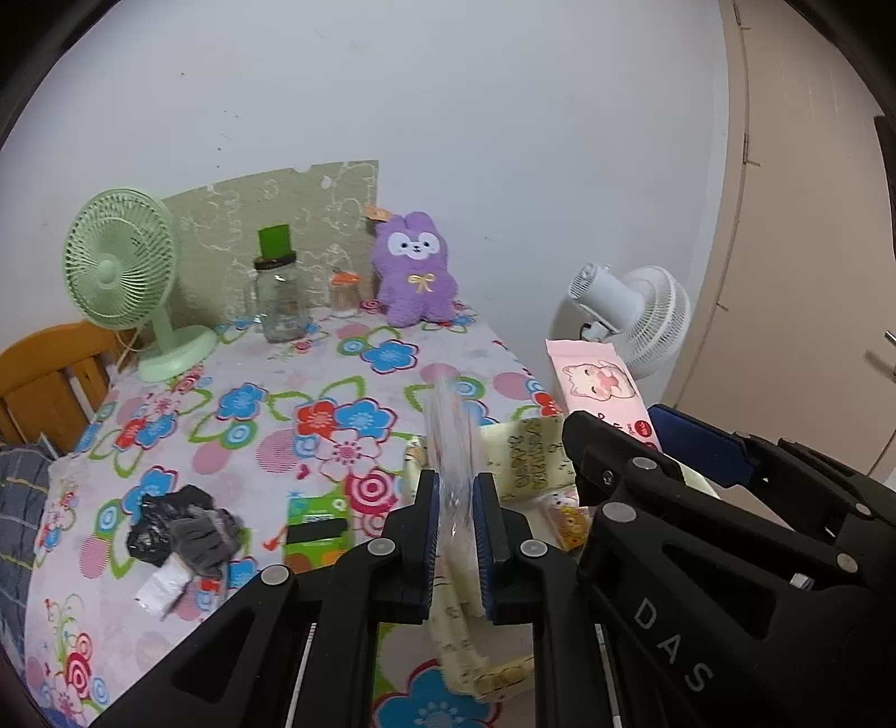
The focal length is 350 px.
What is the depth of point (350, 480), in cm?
30.3
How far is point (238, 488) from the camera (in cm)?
28.1
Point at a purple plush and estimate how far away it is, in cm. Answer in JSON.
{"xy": [409, 259], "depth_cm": 53.8}
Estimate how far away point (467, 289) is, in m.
0.729
